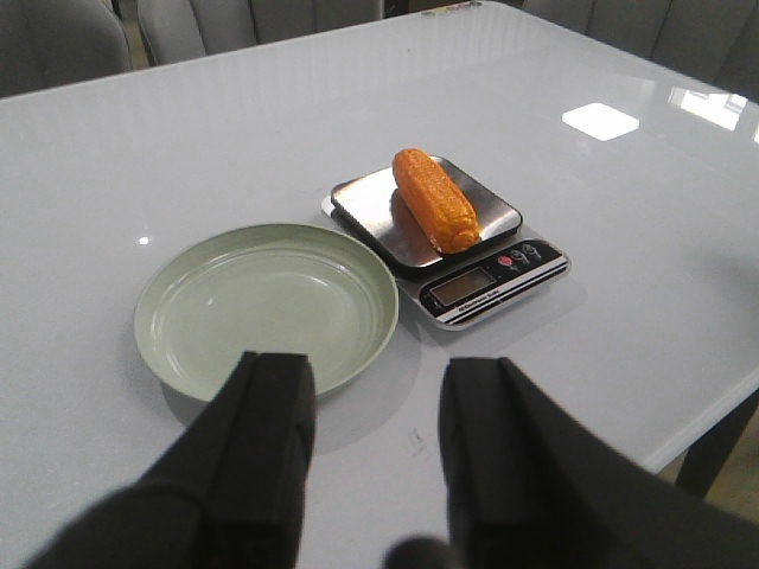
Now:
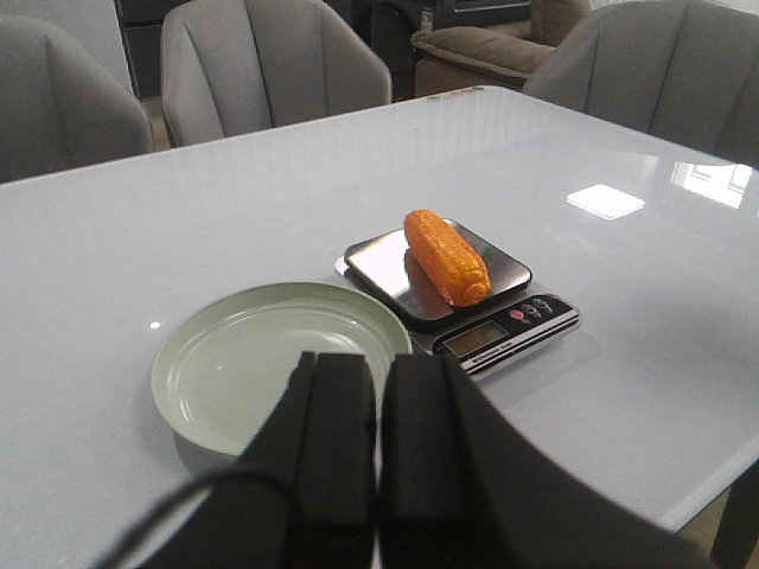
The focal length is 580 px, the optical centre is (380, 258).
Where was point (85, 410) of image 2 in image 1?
[70, 355]
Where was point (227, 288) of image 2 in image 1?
[210, 226]
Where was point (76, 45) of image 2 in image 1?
out of view
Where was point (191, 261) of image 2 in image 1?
[173, 196]
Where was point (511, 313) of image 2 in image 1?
[499, 259]
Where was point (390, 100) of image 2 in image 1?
[382, 12]
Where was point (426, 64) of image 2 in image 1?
out of view
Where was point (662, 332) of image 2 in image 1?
[649, 278]
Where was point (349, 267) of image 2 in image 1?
[335, 207]
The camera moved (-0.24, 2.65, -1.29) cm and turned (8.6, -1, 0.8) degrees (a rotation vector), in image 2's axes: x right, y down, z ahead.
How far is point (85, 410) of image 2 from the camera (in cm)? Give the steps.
Same point in image 1: (70, 355)
Lens distortion: small
Without the rotation = (70, 355) rotated by (-8.6, 1, -0.8) degrees = (74, 451)
Shift in y = 451 − 410 = 41 px
Pixels from centre = 451 − 258 = 193 px
Depth = (focal length × move down − pixels from centre × move ahead) / shift = (580 × 2.65 − 193 × (-1.29)) / 41 = (1537 − (-248.97)) / 41 = 1785.97 / 41 = 43.6 cm
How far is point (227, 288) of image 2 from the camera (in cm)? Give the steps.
Same point in image 1: (210, 226)
Lens distortion: small
Without the rotation = (210, 226) rotated by (-8.6, 1, -0.8) degrees = (221, 316)
Shift in y = 316 − 288 = 28 px
Pixels from centre = 316 − 258 = 58 px
Depth = (focal length × move down − pixels from centre × move ahead) / shift = (580 × 2.65 − 58 × (-1.29)) / 28 = (1537 − (-74.82)) / 28 = 1611.82 / 28 = 57.6 cm
